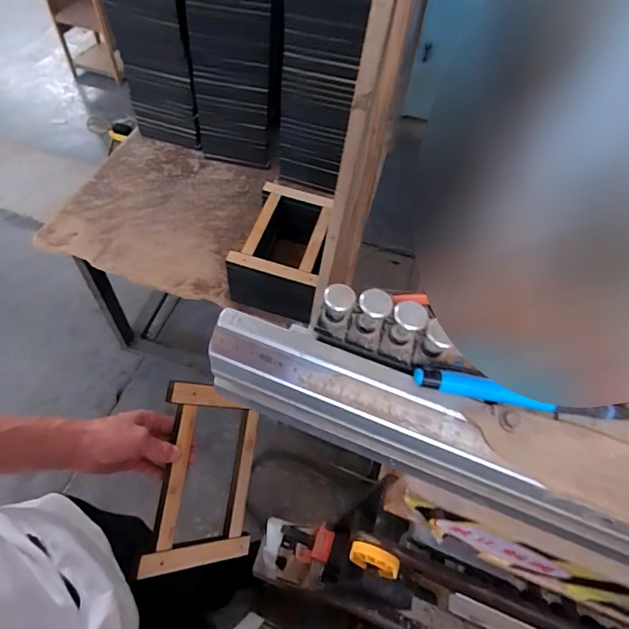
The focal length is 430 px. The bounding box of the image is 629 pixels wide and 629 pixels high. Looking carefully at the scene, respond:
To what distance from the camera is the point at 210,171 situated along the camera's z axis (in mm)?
1257

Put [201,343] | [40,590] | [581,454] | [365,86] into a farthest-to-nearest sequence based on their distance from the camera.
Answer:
1. [201,343]
2. [365,86]
3. [40,590]
4. [581,454]

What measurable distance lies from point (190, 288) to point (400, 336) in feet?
2.581

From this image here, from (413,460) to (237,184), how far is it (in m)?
1.110

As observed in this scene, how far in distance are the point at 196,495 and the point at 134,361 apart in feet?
1.826

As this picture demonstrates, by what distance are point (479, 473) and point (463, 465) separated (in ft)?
0.036

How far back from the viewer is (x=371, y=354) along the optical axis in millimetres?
277

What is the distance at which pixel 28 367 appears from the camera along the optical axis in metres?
1.932

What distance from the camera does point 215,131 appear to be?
1224 mm

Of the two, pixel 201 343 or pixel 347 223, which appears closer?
pixel 347 223

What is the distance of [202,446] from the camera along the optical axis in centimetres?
151.8

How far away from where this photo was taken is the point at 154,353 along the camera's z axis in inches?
62.52

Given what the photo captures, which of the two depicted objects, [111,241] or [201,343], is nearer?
[111,241]

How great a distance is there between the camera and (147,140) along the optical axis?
132.3cm

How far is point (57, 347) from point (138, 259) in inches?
48.50

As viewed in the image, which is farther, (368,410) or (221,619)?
(221,619)

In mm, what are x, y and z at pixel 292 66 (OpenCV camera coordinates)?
(-55, -572, 974)

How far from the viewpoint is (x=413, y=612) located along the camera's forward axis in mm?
835

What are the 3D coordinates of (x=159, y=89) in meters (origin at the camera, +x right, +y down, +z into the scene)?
(-0.450, -0.650, 1.190)

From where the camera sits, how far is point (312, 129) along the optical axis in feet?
3.608

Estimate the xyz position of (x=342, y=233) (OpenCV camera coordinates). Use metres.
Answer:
(0.042, -0.130, 0.692)

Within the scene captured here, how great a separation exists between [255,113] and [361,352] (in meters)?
1.038

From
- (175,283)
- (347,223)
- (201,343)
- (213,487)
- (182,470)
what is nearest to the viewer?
(182,470)
